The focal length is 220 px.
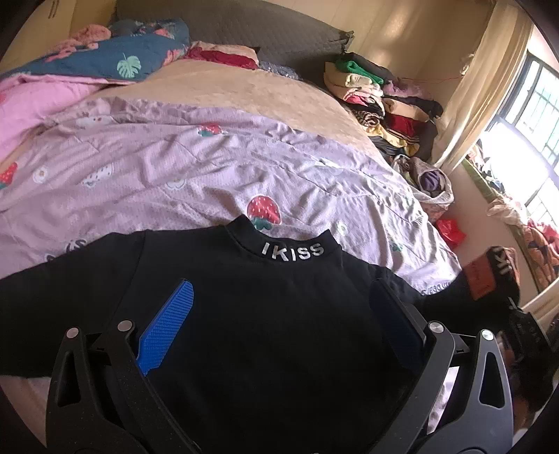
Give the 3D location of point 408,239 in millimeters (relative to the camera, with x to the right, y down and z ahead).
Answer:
(313, 40, 451)

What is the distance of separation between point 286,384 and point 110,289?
0.664ft

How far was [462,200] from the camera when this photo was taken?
49.53 inches

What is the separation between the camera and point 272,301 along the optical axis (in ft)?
0.757

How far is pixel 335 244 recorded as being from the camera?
31.7 centimetres

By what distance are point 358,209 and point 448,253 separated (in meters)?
0.351

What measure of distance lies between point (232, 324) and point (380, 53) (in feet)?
8.406

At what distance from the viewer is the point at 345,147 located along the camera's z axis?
58.5 cm

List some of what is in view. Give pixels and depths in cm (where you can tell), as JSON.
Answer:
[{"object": "tan blanket", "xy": [244, 91], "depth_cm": 77.7}, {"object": "dark headboard", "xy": [244, 31]}, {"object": "cloth basket", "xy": [433, 184], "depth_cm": 123.3}, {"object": "blue leaf-print quilt", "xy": [115, 59]}, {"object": "lilac sheet", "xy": [182, 174], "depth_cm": 32.0}, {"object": "curtain", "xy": [479, 87]}]

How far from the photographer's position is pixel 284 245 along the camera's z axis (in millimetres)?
285

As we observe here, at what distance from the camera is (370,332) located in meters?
0.246

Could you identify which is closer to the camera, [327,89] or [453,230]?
[453,230]

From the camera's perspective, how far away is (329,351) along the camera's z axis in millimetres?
214

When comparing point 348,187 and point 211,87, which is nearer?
point 348,187

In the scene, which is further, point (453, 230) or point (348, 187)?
point (453, 230)

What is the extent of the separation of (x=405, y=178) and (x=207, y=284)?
1479 mm

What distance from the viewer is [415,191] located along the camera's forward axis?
1234 millimetres

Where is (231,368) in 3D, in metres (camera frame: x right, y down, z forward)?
(-0.045, 0.138, 0.166)
